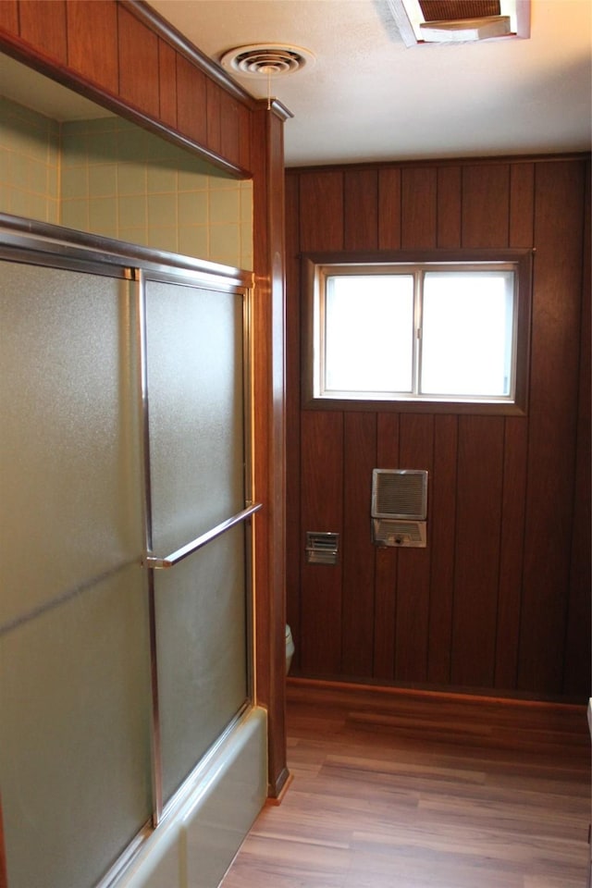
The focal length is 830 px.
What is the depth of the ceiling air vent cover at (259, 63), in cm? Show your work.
Opposite edges: (218, 60), (310, 60)
Real span ≈ 24.4 cm
Span in pixels = 310 - 218 = 92 px
Distance from the camera = focal length * real span / span in pixels = 830 * 24.4 / 92 = 220.1 cm
